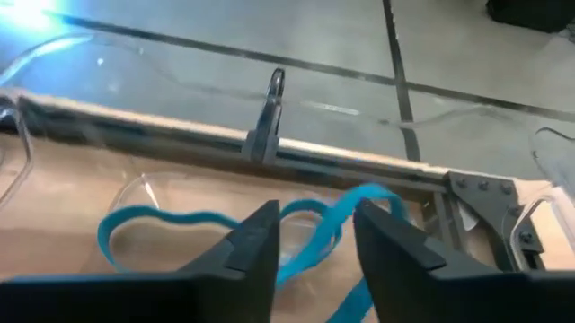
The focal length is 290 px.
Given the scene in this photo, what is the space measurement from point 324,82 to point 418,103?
0.562 metres

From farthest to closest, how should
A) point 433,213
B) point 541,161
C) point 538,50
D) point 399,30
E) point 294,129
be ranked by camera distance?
point 538,50, point 399,30, point 541,161, point 294,129, point 433,213

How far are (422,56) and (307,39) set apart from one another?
2.658 ft

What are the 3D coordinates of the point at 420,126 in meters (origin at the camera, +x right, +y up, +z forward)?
(0.695, 0.191, 1.587)

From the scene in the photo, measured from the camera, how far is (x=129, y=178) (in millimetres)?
213

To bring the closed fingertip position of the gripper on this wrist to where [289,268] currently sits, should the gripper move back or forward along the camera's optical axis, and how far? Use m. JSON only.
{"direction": "forward", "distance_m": 0.069}

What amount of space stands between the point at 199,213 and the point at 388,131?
1458 mm

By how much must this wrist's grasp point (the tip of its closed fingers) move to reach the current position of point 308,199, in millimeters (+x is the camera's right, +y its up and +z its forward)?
(1, -9, 107)

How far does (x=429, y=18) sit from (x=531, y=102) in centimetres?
100.1

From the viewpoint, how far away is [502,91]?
6.288 feet

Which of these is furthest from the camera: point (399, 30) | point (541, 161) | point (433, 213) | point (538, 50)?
point (538, 50)

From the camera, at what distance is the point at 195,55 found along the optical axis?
5.327ft

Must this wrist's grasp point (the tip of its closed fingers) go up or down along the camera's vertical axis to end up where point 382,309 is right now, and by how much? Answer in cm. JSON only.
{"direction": "down", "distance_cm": 2.3}

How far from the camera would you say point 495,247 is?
211 mm

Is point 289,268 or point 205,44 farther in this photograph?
point 205,44

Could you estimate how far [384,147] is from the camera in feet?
4.780

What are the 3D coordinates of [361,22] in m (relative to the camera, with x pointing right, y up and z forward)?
(0.503, 1.016, 2.117)

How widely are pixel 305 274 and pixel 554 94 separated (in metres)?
2.607

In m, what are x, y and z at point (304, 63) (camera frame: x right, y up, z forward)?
(0.068, 0.591, 1.742)

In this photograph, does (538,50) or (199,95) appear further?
(538,50)

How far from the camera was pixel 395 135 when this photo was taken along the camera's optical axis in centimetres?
151.9

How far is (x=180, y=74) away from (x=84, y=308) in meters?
1.661

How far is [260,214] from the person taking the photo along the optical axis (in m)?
0.088

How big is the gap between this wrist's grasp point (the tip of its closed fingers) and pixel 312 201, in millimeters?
106

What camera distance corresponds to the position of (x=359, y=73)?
176.8cm

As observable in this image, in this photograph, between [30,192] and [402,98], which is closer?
[30,192]

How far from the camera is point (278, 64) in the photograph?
1695 mm
